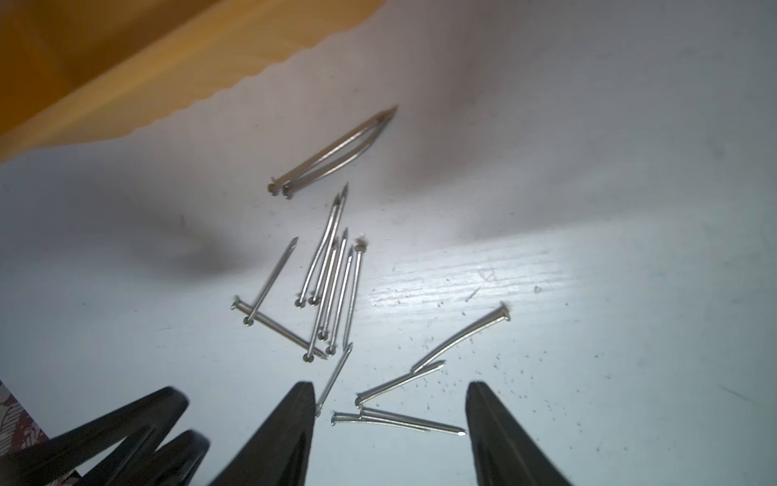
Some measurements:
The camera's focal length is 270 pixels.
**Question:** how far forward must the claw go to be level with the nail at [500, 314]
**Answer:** It's 5.3 cm.

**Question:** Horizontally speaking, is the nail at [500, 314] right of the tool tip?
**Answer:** Yes

